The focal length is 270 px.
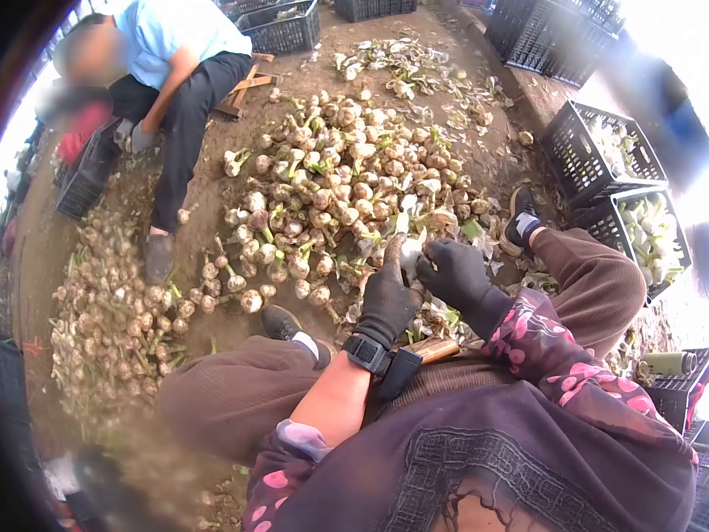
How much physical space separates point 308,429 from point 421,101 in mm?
1059

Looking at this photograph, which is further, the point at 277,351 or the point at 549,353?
the point at 277,351

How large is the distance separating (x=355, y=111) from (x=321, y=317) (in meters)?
0.650

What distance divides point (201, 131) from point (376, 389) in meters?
0.824

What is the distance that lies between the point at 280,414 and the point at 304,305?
42.5 centimetres

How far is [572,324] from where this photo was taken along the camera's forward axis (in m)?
0.327

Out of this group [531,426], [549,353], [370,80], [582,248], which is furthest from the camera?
[370,80]

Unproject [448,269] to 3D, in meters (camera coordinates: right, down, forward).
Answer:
(0.122, 0.004, 0.339)

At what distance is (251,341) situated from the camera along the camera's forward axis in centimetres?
58.6

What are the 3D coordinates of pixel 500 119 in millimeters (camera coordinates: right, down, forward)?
(543, -585, 841)

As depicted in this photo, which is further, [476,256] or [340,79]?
[340,79]

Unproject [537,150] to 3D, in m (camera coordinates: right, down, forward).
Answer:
(0.661, -0.444, 0.779)

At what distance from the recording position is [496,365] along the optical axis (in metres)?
0.325

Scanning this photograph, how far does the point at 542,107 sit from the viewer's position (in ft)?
2.485

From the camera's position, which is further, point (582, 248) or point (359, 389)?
point (582, 248)

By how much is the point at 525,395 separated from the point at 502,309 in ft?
0.508

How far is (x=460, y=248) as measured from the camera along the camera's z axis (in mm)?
349

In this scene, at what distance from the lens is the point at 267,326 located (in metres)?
0.716

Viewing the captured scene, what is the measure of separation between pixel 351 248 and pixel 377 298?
398mm

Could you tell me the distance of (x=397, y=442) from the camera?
19.3 centimetres

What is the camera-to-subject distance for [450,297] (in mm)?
348

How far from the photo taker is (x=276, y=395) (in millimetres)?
334

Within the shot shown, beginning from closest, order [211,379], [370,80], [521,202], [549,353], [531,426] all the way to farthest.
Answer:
[531,426] → [549,353] → [211,379] → [521,202] → [370,80]
